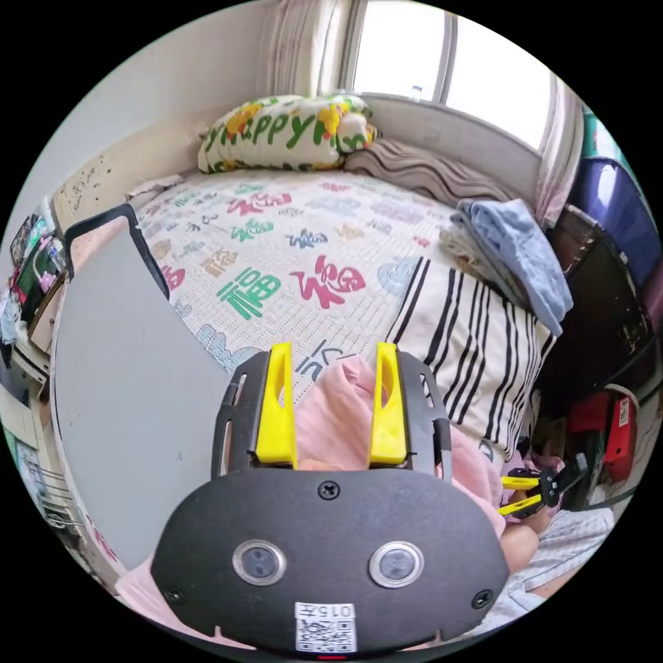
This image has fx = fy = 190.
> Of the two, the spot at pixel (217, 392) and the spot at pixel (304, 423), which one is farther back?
The spot at pixel (217, 392)
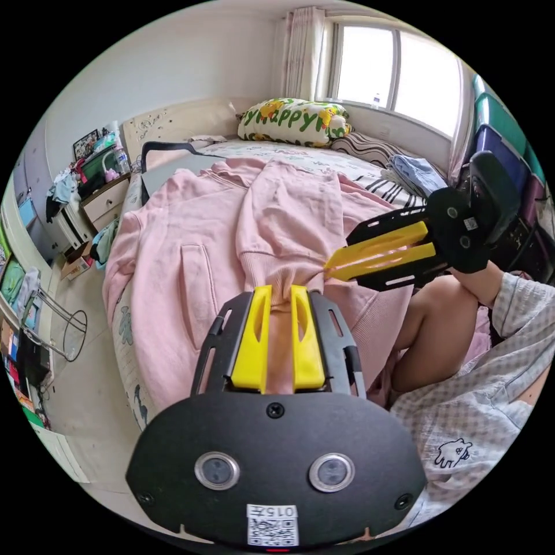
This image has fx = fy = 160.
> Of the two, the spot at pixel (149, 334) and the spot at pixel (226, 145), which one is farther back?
The spot at pixel (226, 145)
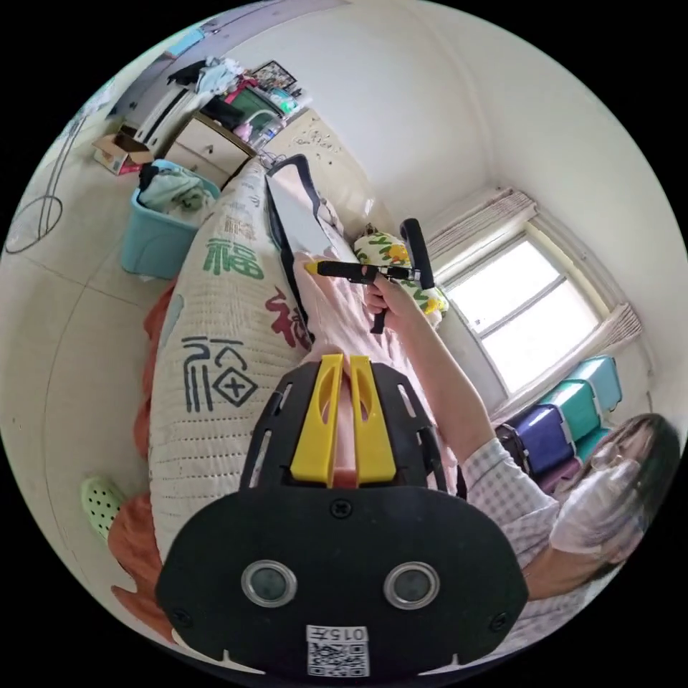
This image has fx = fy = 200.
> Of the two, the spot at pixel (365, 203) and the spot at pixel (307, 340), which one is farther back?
The spot at pixel (365, 203)
